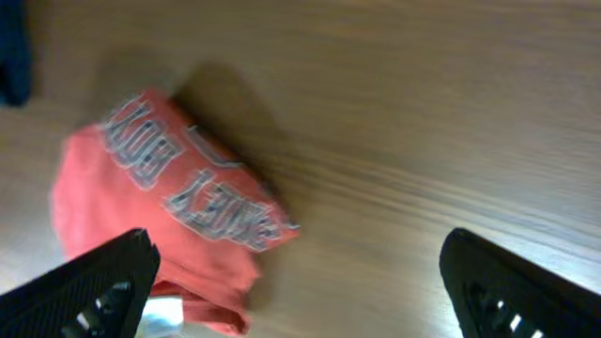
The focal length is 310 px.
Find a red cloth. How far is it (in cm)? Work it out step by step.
Position in the image: (151, 177)
Opposite edges: (65, 149), (255, 251)
Apparent size = sqrt((255 - 65)^2 + (251 - 149)^2) = 216 px
Actual size: about 18.9 cm
Depth = focal length * actual size / apparent size = 310 * 18.9 / 216 = 27.1 cm
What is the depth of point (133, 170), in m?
0.25
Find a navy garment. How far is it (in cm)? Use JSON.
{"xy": [15, 55], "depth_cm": 35.7}
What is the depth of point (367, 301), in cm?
30.7
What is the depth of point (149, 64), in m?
0.32
